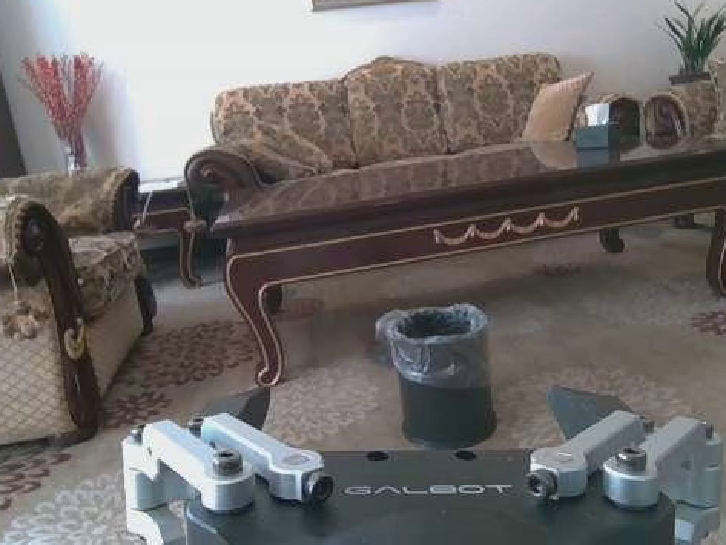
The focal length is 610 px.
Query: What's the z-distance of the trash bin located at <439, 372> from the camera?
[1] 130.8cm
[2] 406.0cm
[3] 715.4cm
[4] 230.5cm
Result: [1] 130.8cm
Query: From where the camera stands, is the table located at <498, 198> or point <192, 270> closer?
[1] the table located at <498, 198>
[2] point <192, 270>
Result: [1] the table located at <498, 198>
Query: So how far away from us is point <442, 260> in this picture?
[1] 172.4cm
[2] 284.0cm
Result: [2] 284.0cm
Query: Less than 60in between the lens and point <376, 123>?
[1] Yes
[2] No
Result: [2] No
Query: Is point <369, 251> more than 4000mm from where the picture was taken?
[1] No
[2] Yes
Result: [1] No
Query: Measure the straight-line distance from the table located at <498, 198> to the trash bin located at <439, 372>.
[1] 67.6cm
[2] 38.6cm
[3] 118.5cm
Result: [1] 67.6cm
